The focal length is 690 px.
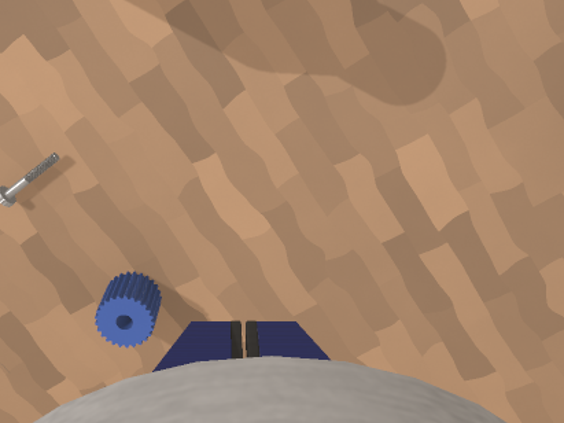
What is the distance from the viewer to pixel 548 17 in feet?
0.893

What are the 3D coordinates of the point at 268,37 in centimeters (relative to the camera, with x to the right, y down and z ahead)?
(-0.6, -6.9, 27.3)

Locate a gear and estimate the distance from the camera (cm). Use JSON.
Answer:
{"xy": [128, 309], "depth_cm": 29.5}

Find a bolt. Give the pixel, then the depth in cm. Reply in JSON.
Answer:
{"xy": [10, 192], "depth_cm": 28.9}

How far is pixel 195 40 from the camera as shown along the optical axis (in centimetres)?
27.2

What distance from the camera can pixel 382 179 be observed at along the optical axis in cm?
29.7

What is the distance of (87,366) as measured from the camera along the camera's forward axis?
33.3cm

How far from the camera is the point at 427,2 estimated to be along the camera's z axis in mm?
269

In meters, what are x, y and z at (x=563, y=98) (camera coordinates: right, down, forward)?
(0.113, -0.046, 0.285)

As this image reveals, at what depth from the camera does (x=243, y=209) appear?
30.2 centimetres

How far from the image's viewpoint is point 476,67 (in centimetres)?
27.9

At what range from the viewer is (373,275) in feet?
1.035
